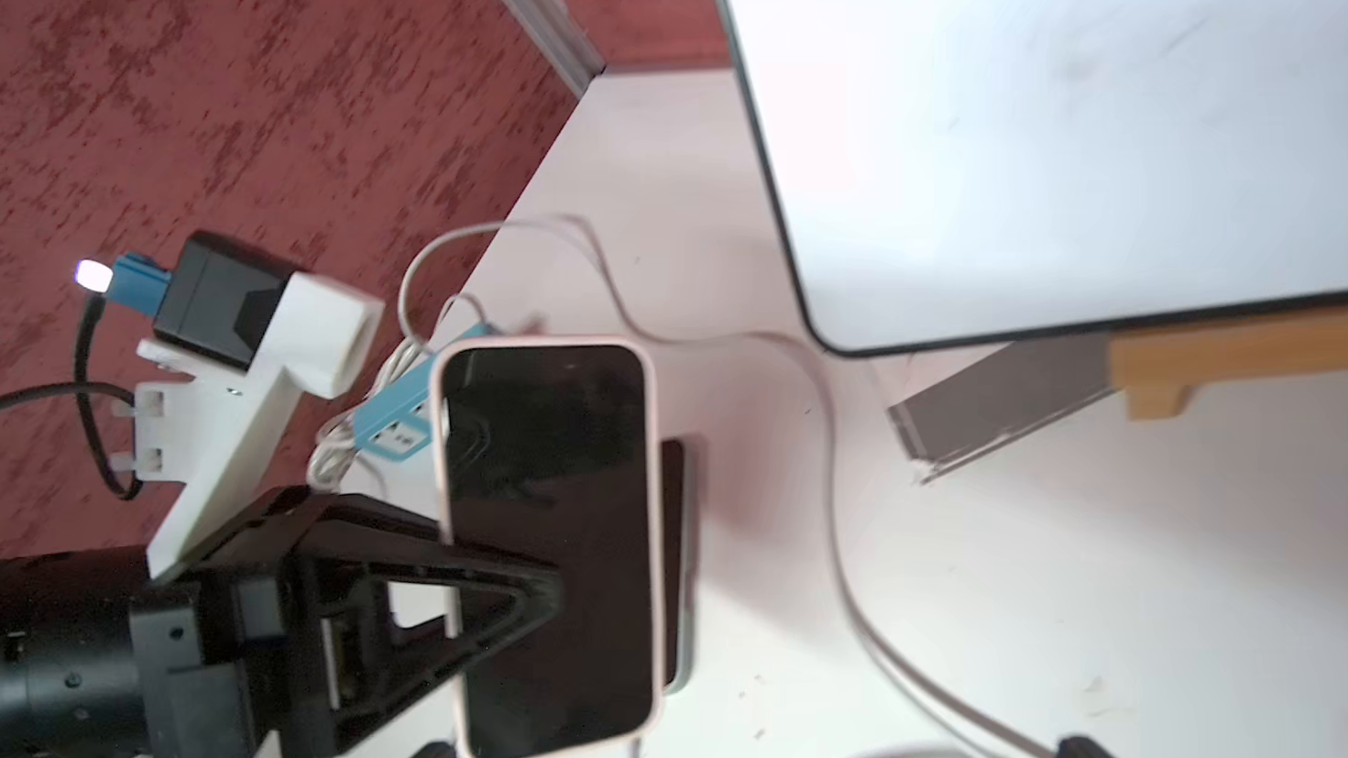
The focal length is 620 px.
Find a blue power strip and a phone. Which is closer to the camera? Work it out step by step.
Blue power strip: pixel (394, 430), depth ≈ 53.2 cm
Phone: pixel (547, 449), depth ≈ 21.9 cm
Comparison: 21.9 < 53.2
Closer to the camera: phone
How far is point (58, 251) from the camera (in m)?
0.465
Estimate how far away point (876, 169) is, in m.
0.276
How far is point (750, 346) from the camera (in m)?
0.430
